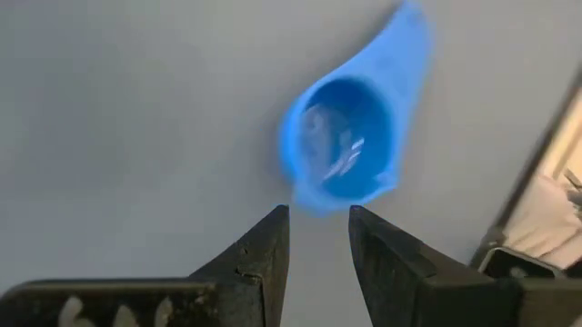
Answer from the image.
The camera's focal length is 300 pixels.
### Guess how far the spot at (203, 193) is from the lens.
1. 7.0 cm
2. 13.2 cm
2

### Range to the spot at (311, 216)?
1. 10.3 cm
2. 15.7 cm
2

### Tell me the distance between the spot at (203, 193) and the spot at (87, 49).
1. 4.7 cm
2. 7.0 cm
2

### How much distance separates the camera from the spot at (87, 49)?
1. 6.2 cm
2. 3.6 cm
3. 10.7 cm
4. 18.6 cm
3

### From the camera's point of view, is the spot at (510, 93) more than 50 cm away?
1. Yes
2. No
2

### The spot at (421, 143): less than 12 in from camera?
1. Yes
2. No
1

